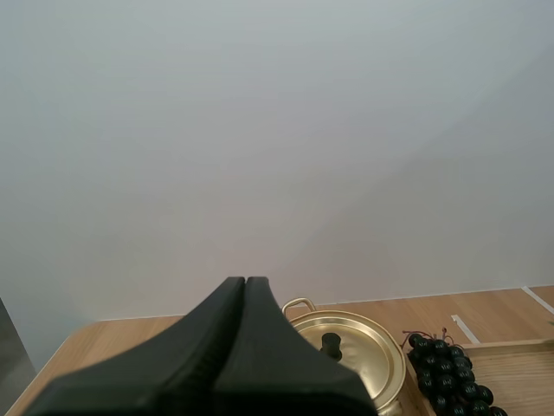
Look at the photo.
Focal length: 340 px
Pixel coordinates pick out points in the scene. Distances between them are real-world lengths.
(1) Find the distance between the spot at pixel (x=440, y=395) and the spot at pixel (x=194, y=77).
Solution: 50.9 cm
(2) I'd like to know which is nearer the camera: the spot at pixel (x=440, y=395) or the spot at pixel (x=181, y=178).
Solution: the spot at pixel (x=440, y=395)
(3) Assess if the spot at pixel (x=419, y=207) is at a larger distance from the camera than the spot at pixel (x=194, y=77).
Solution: yes
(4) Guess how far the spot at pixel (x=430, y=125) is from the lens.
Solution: 51.2 cm
